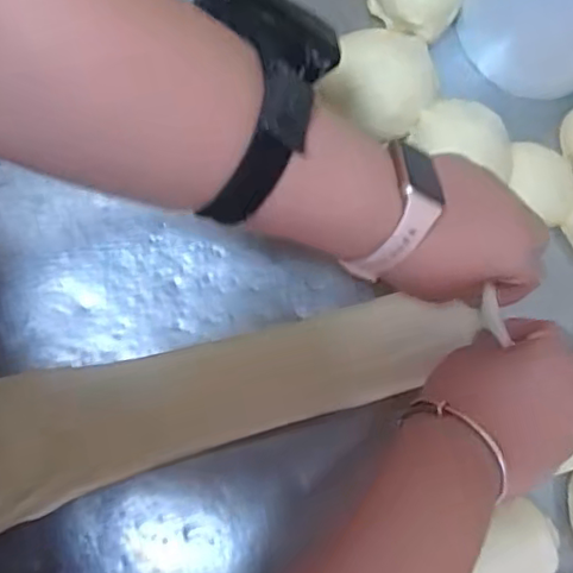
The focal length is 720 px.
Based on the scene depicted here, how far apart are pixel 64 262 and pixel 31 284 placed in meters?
0.03

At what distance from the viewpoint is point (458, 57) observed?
50.8cm

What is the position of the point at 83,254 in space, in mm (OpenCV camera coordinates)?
(-132, -22, 479)

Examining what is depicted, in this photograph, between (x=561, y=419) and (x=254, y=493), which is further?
(x=254, y=493)

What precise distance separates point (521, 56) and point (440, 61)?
0.06 meters

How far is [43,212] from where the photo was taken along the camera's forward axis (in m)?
0.48

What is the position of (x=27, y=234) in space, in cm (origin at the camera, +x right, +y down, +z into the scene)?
(-16.9, -3.5, 47.8)

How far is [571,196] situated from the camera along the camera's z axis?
1.581 ft

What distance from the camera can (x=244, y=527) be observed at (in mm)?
457

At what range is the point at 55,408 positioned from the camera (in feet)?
1.47

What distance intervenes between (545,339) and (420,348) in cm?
9.2

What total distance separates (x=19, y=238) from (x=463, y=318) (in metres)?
0.29

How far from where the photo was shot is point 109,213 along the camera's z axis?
482 mm

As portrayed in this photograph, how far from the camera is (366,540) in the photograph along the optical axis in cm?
30.7

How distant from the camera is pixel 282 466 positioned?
458 millimetres

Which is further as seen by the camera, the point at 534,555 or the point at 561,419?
the point at 534,555

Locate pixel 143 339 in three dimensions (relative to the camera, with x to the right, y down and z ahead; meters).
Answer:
(-0.092, 0.034, 0.474)

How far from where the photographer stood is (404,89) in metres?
0.47

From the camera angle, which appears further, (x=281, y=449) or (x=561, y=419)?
(x=281, y=449)

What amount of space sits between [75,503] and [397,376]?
213 millimetres

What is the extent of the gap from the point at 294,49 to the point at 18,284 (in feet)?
0.84
